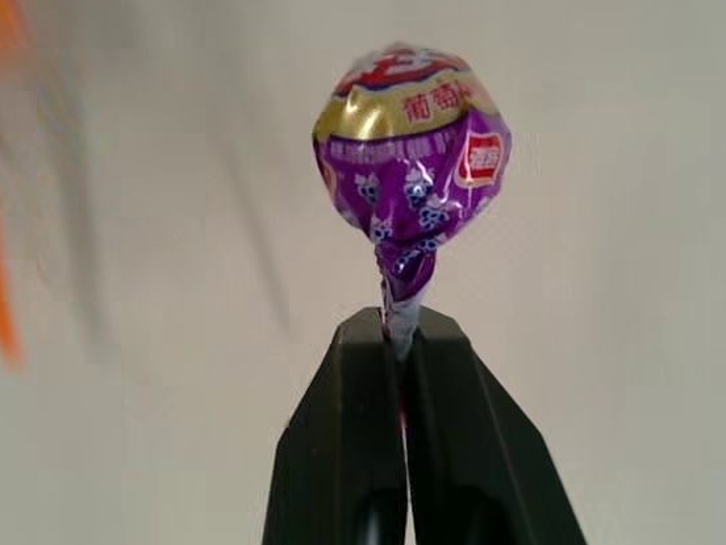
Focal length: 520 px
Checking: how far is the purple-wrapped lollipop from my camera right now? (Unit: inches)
2.9 in.
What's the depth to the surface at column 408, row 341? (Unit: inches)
3.2 in.
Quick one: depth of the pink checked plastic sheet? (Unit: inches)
Not in frame.
